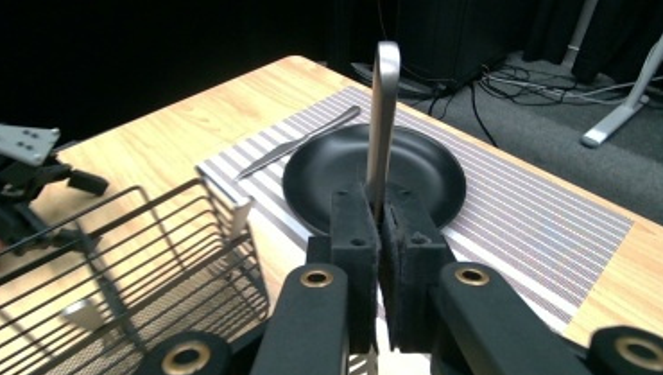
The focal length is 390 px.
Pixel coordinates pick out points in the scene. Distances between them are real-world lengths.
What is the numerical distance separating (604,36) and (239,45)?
162.7 cm

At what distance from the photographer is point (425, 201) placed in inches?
17.56

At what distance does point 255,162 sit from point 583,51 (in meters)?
1.966

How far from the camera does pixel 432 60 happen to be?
1.715 m

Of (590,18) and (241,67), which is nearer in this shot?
(241,67)

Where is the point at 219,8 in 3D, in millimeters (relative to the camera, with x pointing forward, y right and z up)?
(1303, -373, 599)

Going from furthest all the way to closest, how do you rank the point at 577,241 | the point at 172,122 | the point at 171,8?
the point at 171,8
the point at 172,122
the point at 577,241

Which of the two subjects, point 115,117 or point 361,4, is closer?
point 115,117

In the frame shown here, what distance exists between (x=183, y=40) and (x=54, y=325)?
1113 mm

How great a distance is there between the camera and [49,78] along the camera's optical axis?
1.046m

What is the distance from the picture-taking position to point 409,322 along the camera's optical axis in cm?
8.0

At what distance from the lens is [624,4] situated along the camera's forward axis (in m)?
1.660

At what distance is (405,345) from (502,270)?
346 mm

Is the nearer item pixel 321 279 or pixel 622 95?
pixel 321 279

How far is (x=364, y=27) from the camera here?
1.697m

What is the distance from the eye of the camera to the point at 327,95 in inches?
25.35

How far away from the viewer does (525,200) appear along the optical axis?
0.453 m

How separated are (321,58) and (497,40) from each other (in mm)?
858

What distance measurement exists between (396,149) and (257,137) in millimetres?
203

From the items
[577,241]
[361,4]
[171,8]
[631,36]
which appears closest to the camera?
[577,241]

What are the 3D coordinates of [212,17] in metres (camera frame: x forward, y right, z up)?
(1.302, -0.397, 0.569)

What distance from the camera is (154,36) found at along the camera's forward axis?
1.194 metres

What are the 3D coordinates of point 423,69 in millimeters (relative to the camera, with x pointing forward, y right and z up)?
(1772, 424, 542)
